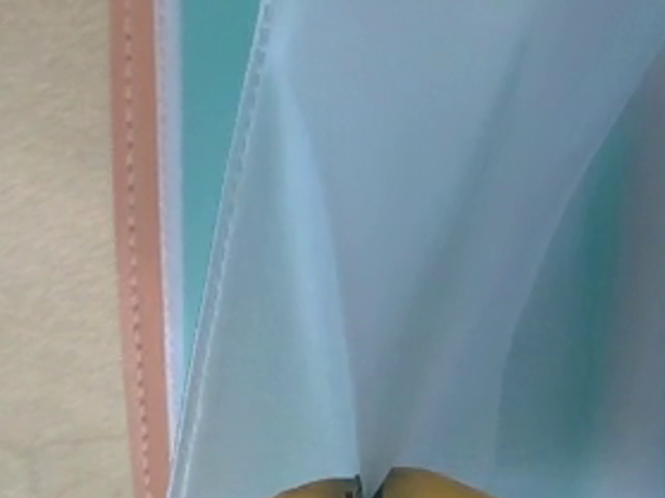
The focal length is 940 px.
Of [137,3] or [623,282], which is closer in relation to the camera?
[623,282]

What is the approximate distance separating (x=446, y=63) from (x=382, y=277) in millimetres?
23

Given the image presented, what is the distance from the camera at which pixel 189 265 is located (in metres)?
0.136

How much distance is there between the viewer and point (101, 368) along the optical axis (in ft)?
0.493

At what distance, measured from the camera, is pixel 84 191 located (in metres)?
0.142

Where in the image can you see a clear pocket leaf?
(423, 189)

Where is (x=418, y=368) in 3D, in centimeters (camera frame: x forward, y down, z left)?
(9.9, 1.2, -0.9)

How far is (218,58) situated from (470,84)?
0.144 feet

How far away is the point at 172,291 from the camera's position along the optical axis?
13.9 cm

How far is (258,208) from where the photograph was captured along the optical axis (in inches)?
5.04

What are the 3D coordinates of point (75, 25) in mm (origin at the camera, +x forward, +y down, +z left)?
(134, -32, 37)

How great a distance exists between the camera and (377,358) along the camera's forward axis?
0.323ft

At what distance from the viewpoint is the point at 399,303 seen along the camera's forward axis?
9.7 cm

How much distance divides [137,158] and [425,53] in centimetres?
5.7

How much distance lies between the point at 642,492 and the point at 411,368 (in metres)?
0.033

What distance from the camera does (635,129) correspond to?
0.096 meters
